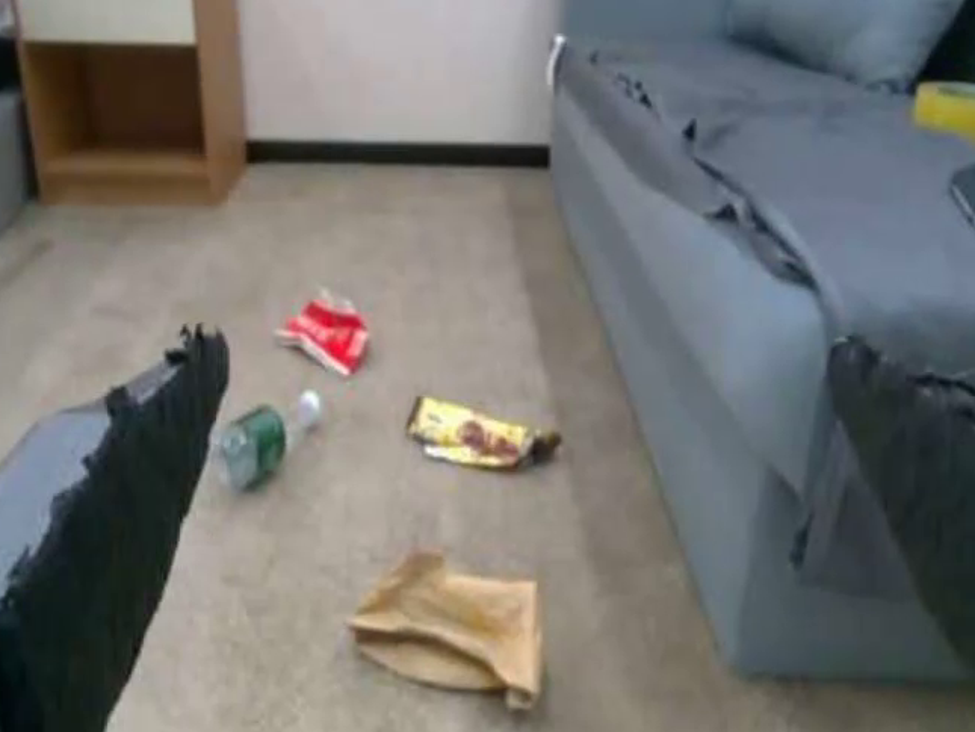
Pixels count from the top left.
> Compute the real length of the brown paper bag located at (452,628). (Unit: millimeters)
176 millimeters
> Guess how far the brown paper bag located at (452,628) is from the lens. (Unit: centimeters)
67.9 centimeters
